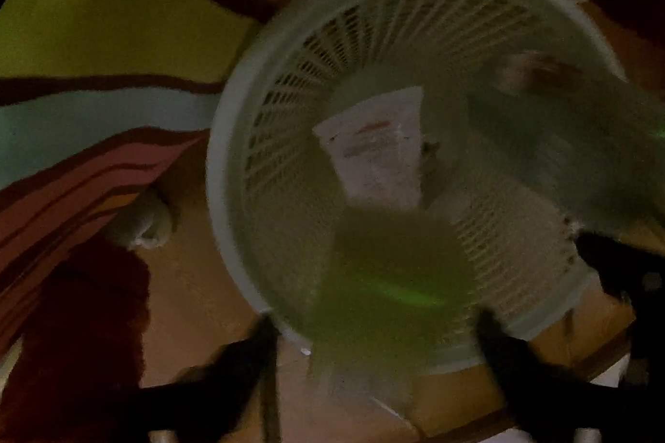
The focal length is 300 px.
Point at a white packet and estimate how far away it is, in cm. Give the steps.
Pixel: (375, 149)
Edge pixels: (322, 147), (421, 147)
Span in the image = 421 - 322 = 99 px
Real span: about 7.8 cm
Distance from the camera = focal length * real span / span in the image = 300 * 7.8 / 99 = 23.6 cm
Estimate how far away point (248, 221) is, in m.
0.131
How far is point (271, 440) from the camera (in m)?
0.281
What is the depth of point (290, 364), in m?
0.512
